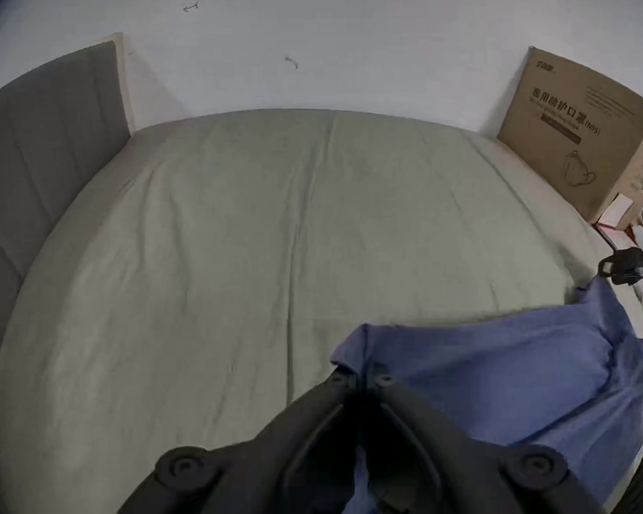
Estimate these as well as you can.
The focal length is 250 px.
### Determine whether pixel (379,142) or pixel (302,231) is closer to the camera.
Of pixel (302,231) and pixel (379,142), the one nearer the lens is pixel (302,231).

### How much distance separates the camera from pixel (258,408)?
The z-distance from the camera to pixel (258,408) is 19.3 cm.

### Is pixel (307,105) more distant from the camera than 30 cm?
Yes

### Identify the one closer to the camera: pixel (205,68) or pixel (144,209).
In this photo, of pixel (205,68) and pixel (144,209), the one closer to the camera is pixel (144,209).

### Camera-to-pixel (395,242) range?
From the viewpoint of this photo, pixel (395,242) is 33.9 cm away.

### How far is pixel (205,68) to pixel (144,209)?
The segment joining pixel (205,68) and pixel (144,209) has a length of 58.1 cm.

